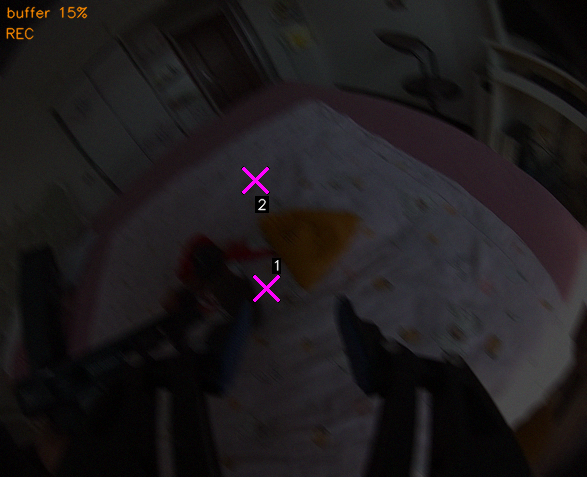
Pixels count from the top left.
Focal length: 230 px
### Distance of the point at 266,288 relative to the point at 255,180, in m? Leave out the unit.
0.301

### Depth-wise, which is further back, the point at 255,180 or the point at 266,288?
point at 255,180

